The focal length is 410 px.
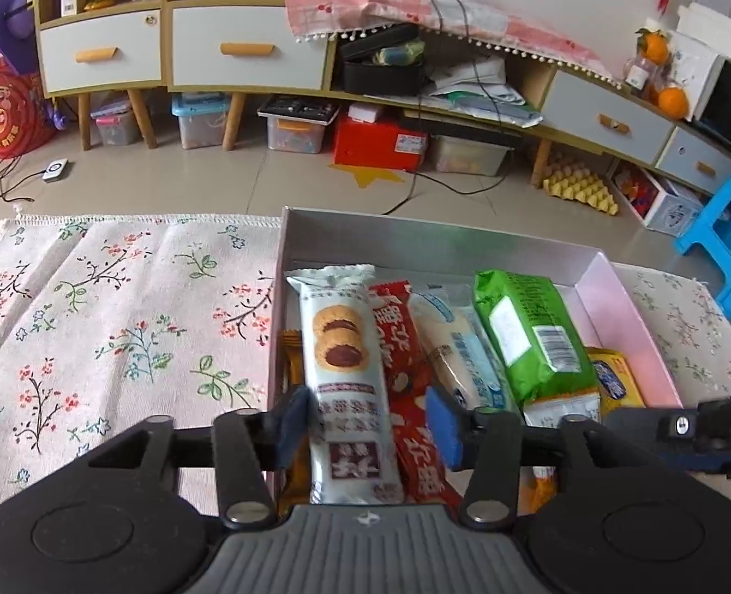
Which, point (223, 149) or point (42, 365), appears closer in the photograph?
point (42, 365)

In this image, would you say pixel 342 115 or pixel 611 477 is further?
pixel 342 115

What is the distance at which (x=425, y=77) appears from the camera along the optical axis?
2.877ft

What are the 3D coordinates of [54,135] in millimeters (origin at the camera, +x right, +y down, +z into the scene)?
(-968, -502, 912)

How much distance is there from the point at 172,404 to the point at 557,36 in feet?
3.687

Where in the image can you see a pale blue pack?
(460, 354)

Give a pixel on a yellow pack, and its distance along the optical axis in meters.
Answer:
(613, 378), 0.232 meters

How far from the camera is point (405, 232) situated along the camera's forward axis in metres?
0.266

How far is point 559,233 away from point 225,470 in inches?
42.76

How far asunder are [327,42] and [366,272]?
80.0cm

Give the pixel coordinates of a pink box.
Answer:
(637, 310)

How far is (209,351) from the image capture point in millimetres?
219

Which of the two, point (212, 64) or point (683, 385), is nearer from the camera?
point (683, 385)

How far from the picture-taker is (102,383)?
19.0cm

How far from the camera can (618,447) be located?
2.99 inches

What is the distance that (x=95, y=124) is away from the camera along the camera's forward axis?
0.895m

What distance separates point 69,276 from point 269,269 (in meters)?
0.151

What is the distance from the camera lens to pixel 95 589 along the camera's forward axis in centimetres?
3.5

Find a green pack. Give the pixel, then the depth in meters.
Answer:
(528, 343), 0.213 meters

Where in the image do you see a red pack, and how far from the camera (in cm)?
(408, 392), 20.5 cm

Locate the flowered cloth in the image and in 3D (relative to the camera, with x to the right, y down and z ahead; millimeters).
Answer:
[97, 321], at (-169, 15, 216)

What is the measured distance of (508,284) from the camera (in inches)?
9.47

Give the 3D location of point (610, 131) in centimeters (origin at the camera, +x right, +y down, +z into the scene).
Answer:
(68.9, -46.6, 92.6)
